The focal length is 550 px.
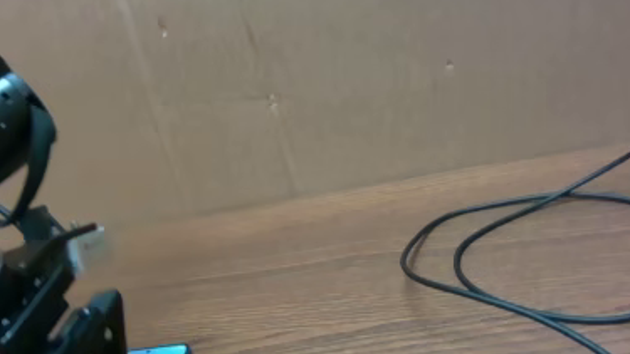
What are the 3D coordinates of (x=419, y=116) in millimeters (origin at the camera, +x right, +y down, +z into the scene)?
(108, -63, 593)

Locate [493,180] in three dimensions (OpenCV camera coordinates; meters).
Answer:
(0.177, 0.004, 0.566)

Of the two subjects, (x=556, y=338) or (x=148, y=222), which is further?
(x=148, y=222)

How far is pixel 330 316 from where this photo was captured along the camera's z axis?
0.422 metres

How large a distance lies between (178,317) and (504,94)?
38.7 centimetres

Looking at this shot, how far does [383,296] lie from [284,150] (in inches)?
9.87

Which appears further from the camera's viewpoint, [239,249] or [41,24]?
[41,24]

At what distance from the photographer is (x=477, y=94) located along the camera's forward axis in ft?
1.890

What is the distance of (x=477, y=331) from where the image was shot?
36.7cm

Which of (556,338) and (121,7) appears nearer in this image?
(556,338)

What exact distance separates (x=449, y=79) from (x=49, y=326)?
441mm

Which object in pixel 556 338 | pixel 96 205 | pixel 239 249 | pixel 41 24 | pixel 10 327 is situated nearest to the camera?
pixel 10 327

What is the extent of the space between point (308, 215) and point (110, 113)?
0.879 feet

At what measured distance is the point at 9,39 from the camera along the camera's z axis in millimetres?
614

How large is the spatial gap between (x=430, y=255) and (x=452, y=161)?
172 millimetres

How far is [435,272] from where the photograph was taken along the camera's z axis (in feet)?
1.448

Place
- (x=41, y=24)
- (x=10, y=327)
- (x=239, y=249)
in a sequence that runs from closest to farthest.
(x=10, y=327)
(x=239, y=249)
(x=41, y=24)

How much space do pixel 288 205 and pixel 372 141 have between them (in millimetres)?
122

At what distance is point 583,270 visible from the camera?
39.9cm

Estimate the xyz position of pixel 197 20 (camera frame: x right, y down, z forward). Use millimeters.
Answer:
(-125, -165, 580)

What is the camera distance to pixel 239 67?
0.596m

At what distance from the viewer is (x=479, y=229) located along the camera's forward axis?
1.599ft

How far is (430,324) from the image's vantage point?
0.384 m
